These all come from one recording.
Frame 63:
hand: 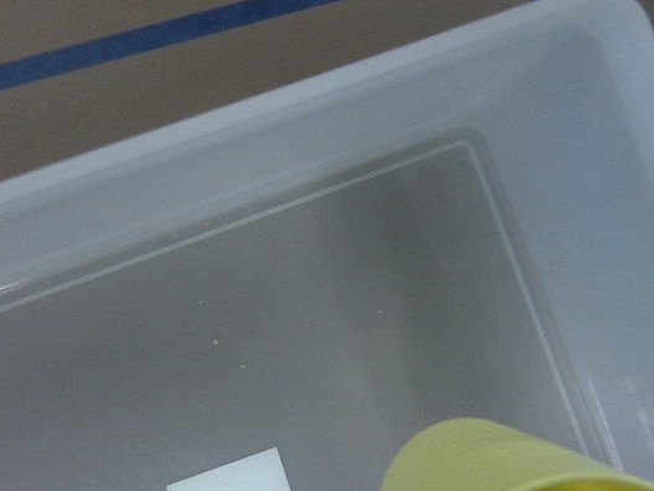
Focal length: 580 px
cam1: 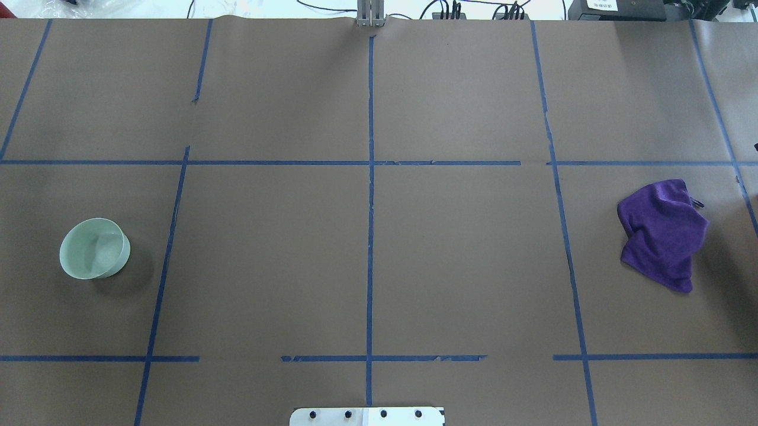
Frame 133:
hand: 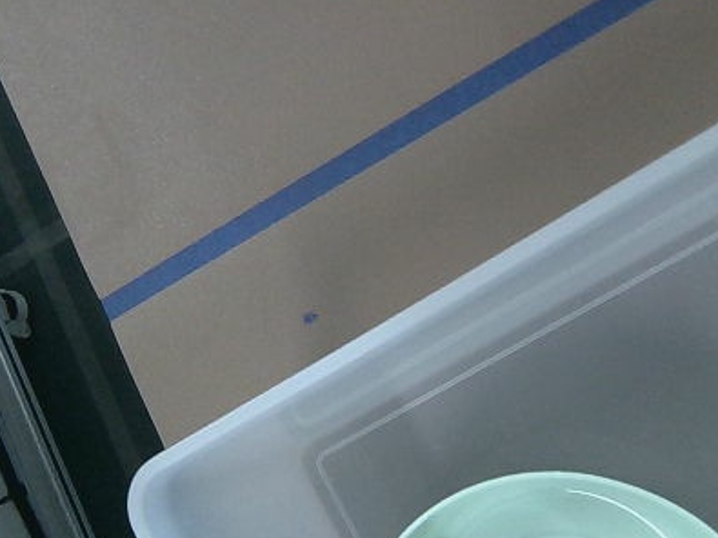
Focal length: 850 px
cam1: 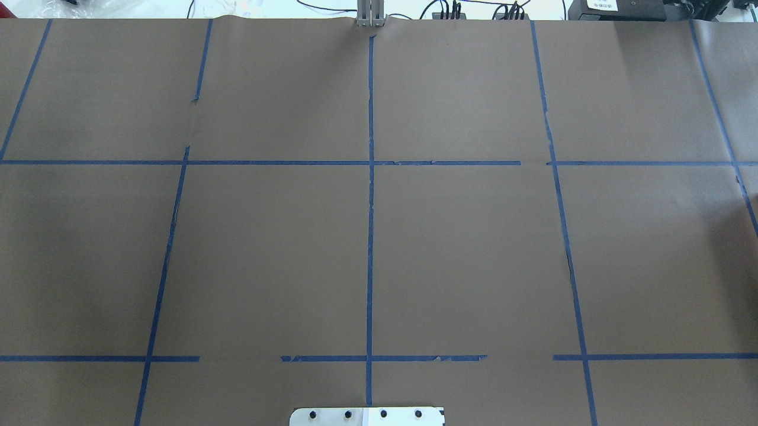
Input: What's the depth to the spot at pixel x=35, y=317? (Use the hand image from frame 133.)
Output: About 1.298 m from the camera.
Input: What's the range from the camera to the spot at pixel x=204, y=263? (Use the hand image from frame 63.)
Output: 0.233 m, roughly.
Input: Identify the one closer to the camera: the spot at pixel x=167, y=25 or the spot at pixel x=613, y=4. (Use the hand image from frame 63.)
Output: The spot at pixel x=613, y=4 sits closer.
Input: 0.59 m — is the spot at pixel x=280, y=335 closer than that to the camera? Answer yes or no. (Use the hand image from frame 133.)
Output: Yes.
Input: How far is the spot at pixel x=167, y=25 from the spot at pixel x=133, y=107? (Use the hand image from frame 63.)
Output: The distance is about 0.036 m.
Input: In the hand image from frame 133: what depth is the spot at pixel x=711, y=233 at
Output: 0.279 m.
